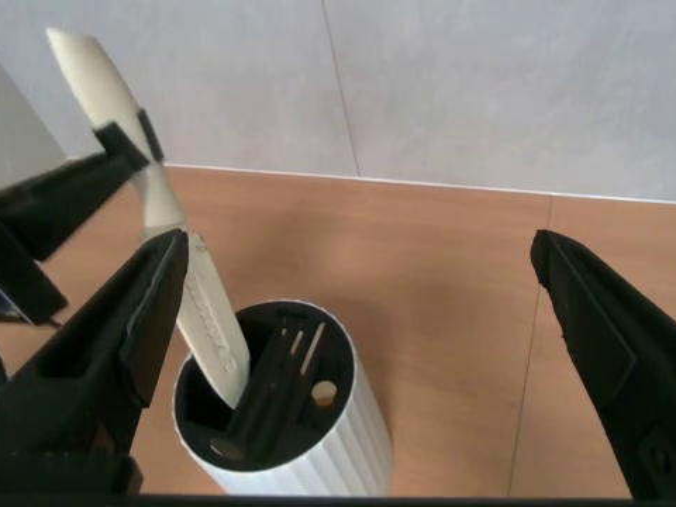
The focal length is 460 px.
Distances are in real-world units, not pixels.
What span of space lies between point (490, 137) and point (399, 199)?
18.0 centimetres

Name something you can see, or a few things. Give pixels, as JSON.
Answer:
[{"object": "knife", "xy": [106, 89]}]

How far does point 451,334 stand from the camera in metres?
0.60

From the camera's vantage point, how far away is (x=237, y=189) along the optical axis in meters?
0.92

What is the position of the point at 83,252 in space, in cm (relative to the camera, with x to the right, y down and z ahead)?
(-50.0, -0.1, 88.5)

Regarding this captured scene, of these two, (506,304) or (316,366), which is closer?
(316,366)

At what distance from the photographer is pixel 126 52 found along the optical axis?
81.5 cm

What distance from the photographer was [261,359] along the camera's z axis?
37.4cm

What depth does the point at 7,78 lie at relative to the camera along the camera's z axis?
95.9 centimetres

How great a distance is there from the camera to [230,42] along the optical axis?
721mm

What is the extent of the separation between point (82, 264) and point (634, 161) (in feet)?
3.06

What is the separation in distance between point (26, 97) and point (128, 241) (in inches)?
17.84

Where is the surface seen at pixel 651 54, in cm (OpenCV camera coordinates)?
(35.9, -22.9, 52.6)

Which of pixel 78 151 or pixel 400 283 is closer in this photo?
pixel 400 283

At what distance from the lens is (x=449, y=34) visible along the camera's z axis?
590 millimetres

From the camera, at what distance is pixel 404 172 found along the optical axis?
78.7 centimetres

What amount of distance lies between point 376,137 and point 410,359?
1.210 ft

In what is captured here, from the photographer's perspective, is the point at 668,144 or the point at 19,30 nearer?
the point at 668,144
